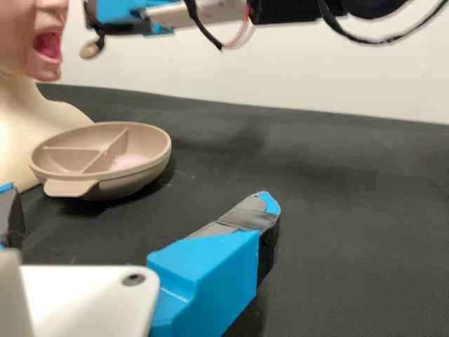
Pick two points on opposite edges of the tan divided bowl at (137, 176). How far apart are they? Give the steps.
Physical size ≈ 16.8 cm
Edges: (30, 161), (168, 161)
Apparent size = 168 − 30 = 138 px
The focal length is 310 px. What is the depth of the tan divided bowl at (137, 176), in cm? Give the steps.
Distance from the camera = focal length × physical size ÷ apparent size = 310 × 16.8 ÷ 138 = 37.7 cm
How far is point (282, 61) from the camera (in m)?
0.632
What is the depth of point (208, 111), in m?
0.655
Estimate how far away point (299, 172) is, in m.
0.439
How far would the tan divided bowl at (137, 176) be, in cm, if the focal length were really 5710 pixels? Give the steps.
Distance from the camera = focal length × physical size ÷ apparent size = 5710 × 16.8 ÷ 138 = 695.1 cm
